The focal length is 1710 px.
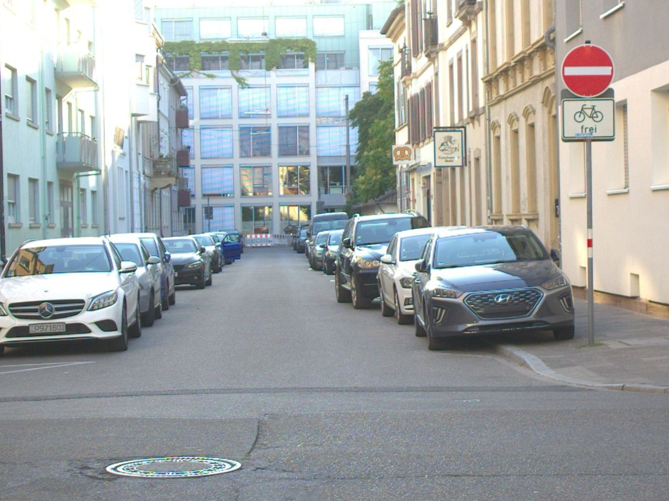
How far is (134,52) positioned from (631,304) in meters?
48.4

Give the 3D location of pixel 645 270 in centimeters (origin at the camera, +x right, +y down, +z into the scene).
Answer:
(455, 30, 2505)

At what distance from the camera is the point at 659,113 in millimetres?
23769

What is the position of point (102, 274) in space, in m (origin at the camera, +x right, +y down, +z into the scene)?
(-2.98, 0.31, 21.91)

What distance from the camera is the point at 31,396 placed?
1584 cm

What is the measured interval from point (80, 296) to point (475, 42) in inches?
1140

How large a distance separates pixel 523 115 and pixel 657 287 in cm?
1491

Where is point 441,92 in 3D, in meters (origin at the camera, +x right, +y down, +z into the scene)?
(3.70, -5.41, 58.91)

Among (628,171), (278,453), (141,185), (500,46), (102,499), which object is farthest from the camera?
(141,185)

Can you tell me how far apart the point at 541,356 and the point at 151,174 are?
6139 cm

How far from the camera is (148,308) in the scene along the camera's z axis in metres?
22.8

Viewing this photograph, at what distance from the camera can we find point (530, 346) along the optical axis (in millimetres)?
20462

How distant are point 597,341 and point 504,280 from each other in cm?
131

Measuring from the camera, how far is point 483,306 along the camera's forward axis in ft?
65.7

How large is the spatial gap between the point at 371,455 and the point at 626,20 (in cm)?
1680

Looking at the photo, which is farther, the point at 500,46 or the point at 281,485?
the point at 500,46

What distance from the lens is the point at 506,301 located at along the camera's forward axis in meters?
20.0

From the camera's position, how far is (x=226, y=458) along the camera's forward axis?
10.5 m

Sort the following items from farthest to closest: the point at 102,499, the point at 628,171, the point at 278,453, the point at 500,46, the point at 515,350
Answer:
the point at 500,46
the point at 628,171
the point at 515,350
the point at 278,453
the point at 102,499

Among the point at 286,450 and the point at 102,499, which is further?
the point at 286,450

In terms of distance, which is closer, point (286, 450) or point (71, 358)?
point (286, 450)

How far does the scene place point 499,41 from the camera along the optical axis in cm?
4185

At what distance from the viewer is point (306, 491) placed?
9.16 m
